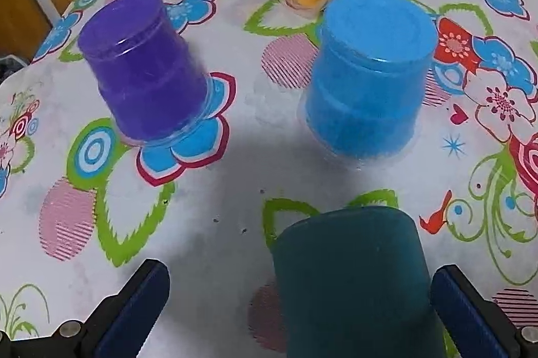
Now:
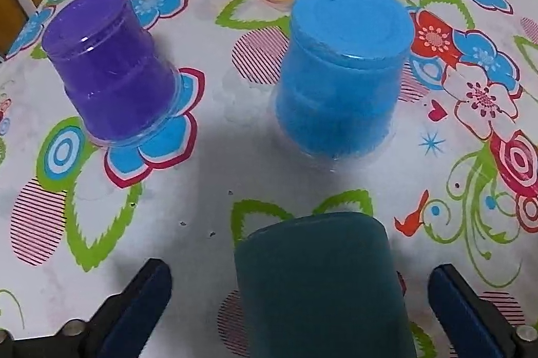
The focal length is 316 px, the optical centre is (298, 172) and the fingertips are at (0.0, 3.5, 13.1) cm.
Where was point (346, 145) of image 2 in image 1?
[373, 146]
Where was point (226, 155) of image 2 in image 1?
[257, 155]
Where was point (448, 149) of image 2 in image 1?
[470, 151]
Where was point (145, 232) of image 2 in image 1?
[177, 228]
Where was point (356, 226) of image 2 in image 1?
[386, 218]
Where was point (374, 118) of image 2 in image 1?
[399, 121]
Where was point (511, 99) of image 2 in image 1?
[528, 103]
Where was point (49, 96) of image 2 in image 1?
[79, 97]
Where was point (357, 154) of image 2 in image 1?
[383, 155]
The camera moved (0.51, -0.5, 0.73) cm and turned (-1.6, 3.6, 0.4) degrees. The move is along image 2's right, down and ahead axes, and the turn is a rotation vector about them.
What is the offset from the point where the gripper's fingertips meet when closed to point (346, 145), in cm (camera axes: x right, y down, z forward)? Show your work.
In image 1: (373, 146)
Lens distortion: small
With the camera's turn undone = (373, 146) rotated by (1.6, -3.6, -0.4) degrees = (352, 137)
Parallax in y = 137 − 145 = -8 px, too small to triangulate
Depth ≈ 16.0 cm
Right of the camera = (x − centre x) × depth / focal length = (346 − 298) × 16.0 / 316 = 2.4 cm
Down from the camera = (y − centre y) × depth / focal length = (145 − 172) × 16.0 / 316 = -1.4 cm
From the fingertips = (right, down, depth) − fingertips = (2.4, -1.4, 16.0) − (0.0, 3.5, 13.1) = (2.4, -4.9, 2.9) cm
If I closed now, would that point be between the fingertips? no
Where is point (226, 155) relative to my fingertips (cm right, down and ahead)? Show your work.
In image 1: (257, 155)
Lens distortion: too large to triangulate
Depth ≈ 17.7 cm
Right of the camera = (x − centre x) × depth / focal length = (226 − 298) × 17.7 / 316 = -4.0 cm
Down from the camera = (y − centre y) × depth / focal length = (155 − 172) × 17.7 / 316 = -1.0 cm
From the fingertips = (right, down, depth) − fingertips = (-4.0, -1.0, 17.7) − (0.0, 3.5, 13.1) = (-4.0, -4.5, 4.6) cm
If I closed now, would that point be between the fingertips? no
